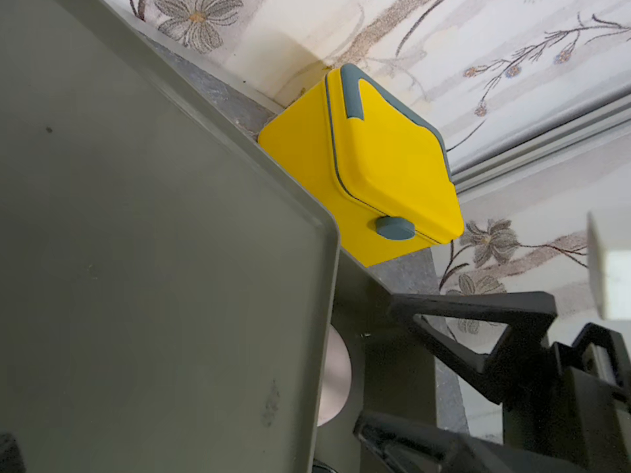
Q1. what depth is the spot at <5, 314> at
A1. 118 millimetres

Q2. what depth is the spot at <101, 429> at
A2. 132 millimetres

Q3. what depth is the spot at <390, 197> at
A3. 481 millimetres

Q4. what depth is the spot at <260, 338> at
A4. 193 millimetres

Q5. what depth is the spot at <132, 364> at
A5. 146 millimetres

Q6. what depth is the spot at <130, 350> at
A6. 147 millimetres

